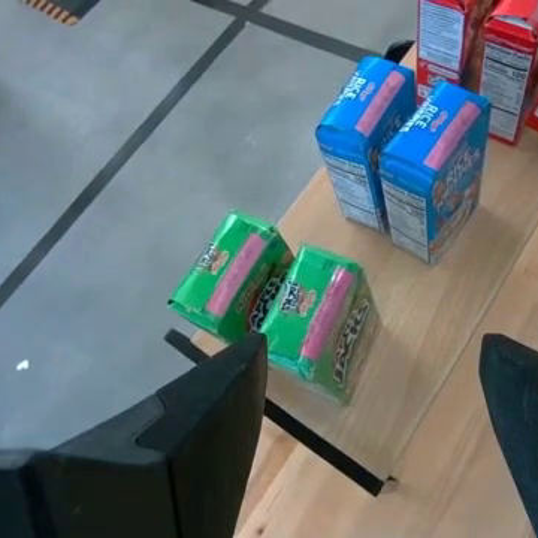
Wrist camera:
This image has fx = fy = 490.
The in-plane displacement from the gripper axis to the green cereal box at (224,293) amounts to 8 cm left and 5 cm down.
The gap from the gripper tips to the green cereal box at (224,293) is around 19 cm.
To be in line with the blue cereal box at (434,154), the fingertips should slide 5 cm right.
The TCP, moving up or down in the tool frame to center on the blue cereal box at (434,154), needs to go 2 cm up.
